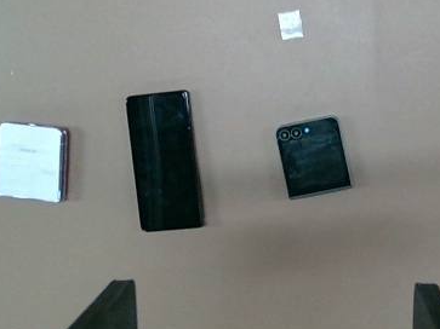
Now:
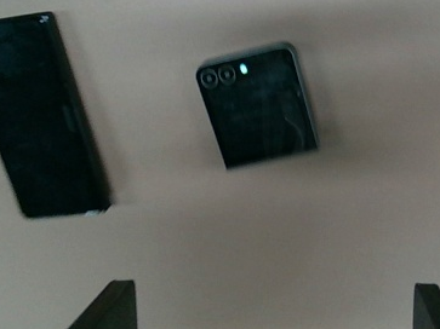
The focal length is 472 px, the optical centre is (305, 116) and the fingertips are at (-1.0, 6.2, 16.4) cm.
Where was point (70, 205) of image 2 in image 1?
[177, 222]
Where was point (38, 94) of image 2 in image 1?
[171, 142]
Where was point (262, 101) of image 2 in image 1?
[317, 152]
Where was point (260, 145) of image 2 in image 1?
[313, 181]
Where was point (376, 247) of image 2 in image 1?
[386, 267]
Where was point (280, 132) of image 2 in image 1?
[327, 173]
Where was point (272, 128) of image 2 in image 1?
[322, 170]
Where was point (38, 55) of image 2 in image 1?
[177, 116]
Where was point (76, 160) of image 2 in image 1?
[188, 188]
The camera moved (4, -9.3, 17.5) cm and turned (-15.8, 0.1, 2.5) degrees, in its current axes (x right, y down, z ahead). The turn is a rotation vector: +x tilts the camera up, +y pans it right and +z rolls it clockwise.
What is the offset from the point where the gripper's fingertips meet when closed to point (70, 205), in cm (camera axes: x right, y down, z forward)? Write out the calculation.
Match in image 1: (177, 222)
Lens distortion: small
Corrected for the turn = (177, 222) rotated by (15.8, -0.1, -2.5) degrees = (181, 95)
Parallax in x = 181 - 70 = 111 px
Pixels from centre = 181 - 305 = -124 px
Depth = (focal length * move right - pixels from centre * move ahead) / parallax = (472 * 4 - (-124) * 17.5) / 111 = (1888 - (-2170)) / 111 = 4058 / 111 = 36.6 cm
Right of the camera ~ -18.4 cm
Down from the camera ~ 6.9 cm
From the fingertips = (right, down, depth) - fingertips = (-18.4, 6.9, 36.6) - (-1.0, 6.2, 16.4) = (-17.4, 0.7, 20.2) cm
Is that point where the fingertips would close? no
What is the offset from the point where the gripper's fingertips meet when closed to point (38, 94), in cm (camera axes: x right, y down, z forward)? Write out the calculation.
Match in image 1: (171, 142)
Lens distortion: small
Corrected for the turn = (171, 142) rotated by (15.8, -0.1, -2.5) degrees = (166, 16)
Parallax in x = 166 - 38 = 128 px
Pixels from centre = 166 - 305 = -139 px
Depth = (focal length * move right - pixels from centre * move ahead) / parallax = (472 * 4 - (-139) * 17.5) / 128 = (1888 - (-2432.5)) / 128 = 4320.5 / 128 = 33.8 cm
Right of the camera ~ -19.4 cm
Down from the camera ~ -1.6 cm
From the fingertips = (right, down, depth) - fingertips = (-19.4, -1.6, 33.8) - (-1.0, 6.2, 16.4) = (-18.4, -7.8, 17.4) cm
Is that point where the fingertips would close? no
